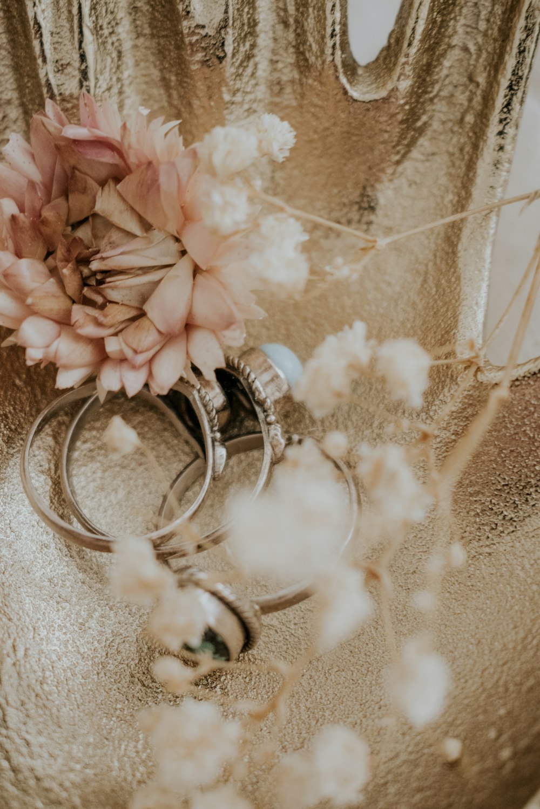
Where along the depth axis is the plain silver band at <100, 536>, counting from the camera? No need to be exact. Around 9 centimetres
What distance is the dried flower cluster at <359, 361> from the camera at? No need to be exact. Around 8 centimetres
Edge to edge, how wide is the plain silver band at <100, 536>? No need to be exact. Around 2 centimetres
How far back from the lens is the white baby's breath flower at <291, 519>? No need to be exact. Around 7 centimetres
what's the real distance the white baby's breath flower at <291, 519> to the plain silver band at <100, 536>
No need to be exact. Around 3 centimetres
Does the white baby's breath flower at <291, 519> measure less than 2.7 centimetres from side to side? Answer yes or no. Yes
